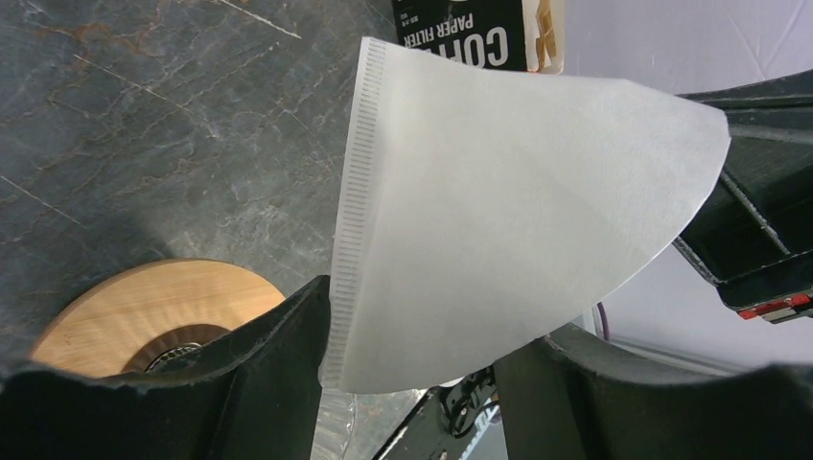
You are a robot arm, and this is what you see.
How far ahead of your fingertips is the coffee filter box seen at <476, 34>, counting only the way the gripper faces? Tell me briefly.
0.245 metres along the approach axis.
Left or right: where is the coffee filter box seen at <476, 34> relative to the jaws? Tell me briefly.
Hmm, right.
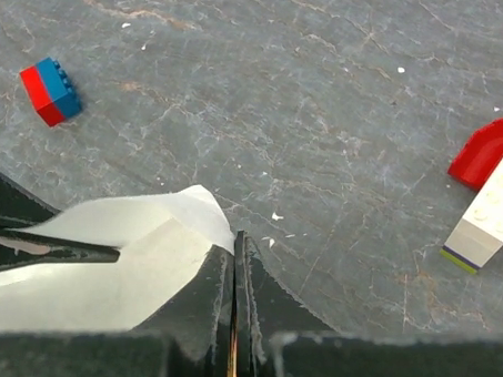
How far ahead of your fingertips is the red-and-blue brick, counting only the way the gripper faces? Tell me briefly.
0.321 metres along the approach axis.
Left or right: where is the red-and-blue brick relative to the jaws? Tell me briefly.
Hmm, left.
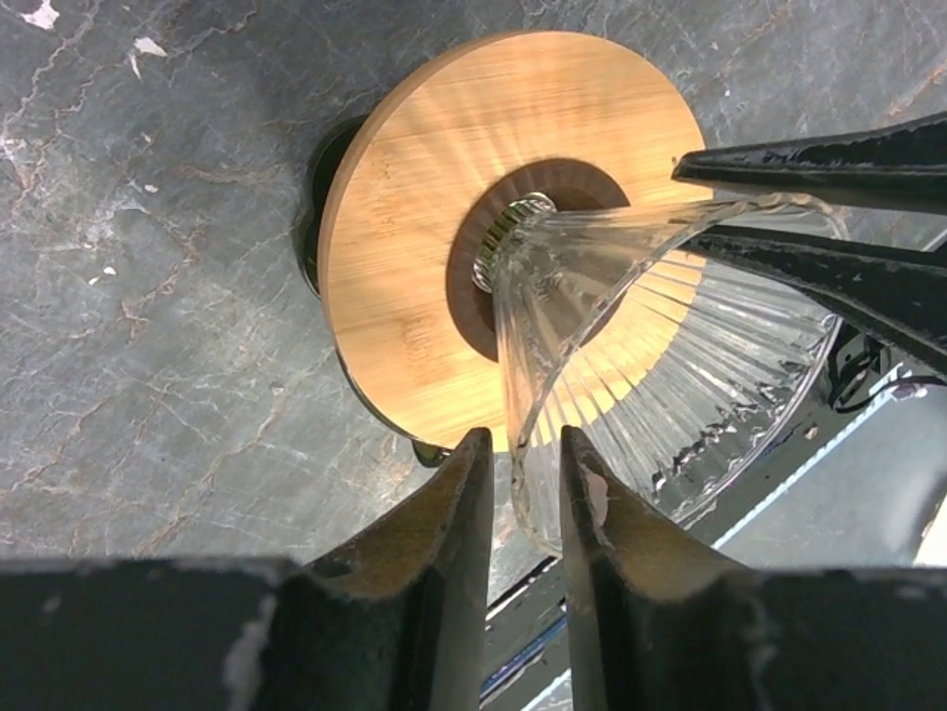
How far ahead of your fingertips is the round wooden collar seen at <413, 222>, counting only the way the gripper faces? Tell me briefly.
0.040 metres along the approach axis.
Left or right: where is the round wooden collar relative to the jaws? Tell me briefly.
Hmm, left.
